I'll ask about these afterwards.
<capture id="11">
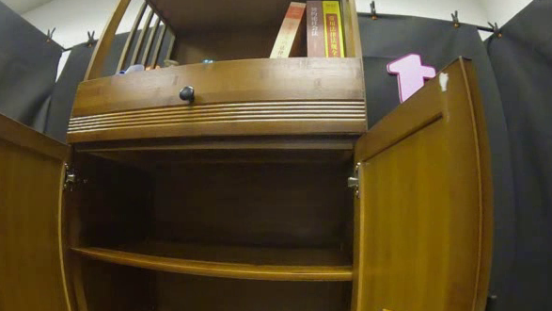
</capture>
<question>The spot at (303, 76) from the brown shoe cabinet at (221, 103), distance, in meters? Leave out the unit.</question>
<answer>0.141</answer>
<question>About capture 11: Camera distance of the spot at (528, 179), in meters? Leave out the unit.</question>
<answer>0.768</answer>
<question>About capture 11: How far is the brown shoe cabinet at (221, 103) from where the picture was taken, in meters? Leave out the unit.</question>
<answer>0.475</answer>
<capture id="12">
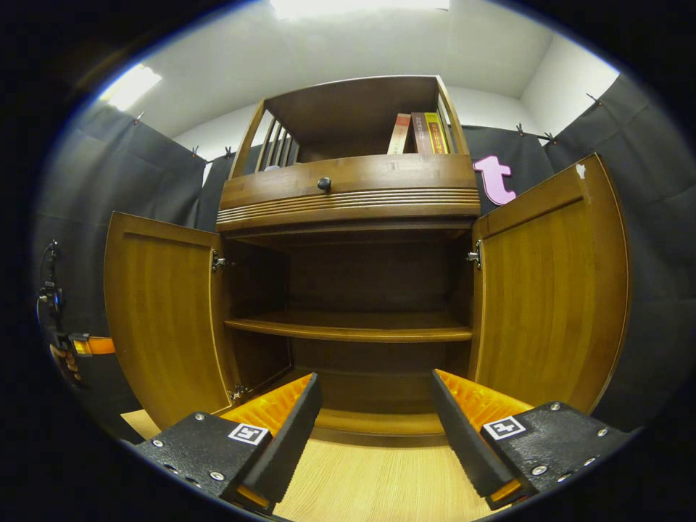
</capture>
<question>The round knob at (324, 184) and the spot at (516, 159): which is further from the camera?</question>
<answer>spot at (516, 159)</answer>
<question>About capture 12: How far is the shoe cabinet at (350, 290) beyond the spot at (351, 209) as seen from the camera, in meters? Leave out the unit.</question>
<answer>0.404</answer>
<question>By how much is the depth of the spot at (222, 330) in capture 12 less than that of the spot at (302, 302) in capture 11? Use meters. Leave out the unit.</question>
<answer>0.305</answer>
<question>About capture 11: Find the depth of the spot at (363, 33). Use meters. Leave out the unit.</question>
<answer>1.093</answer>
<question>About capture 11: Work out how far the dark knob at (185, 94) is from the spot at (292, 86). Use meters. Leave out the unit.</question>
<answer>0.173</answer>
